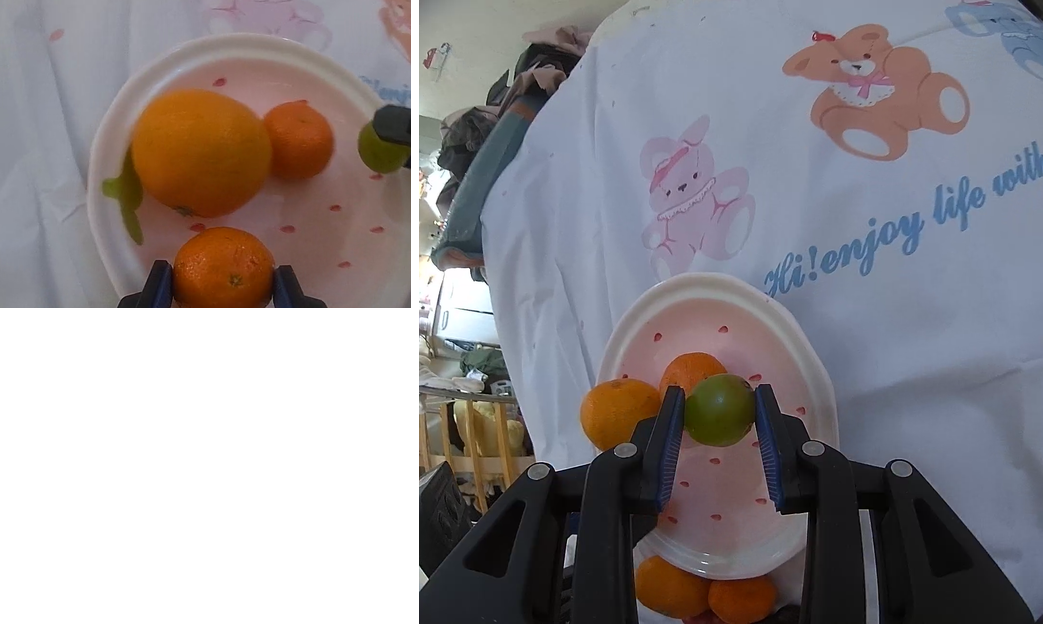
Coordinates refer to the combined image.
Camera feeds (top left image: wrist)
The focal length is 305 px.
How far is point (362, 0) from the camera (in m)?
0.23
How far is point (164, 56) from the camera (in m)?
0.16
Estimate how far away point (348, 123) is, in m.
0.19
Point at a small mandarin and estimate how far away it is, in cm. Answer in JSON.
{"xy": [298, 147], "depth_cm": 15.6}
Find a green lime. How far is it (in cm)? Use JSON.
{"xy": [372, 155], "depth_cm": 14.5}
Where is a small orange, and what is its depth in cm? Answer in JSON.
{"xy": [224, 288], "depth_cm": 10.7}
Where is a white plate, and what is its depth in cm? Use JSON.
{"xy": [219, 43], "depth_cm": 17.1}
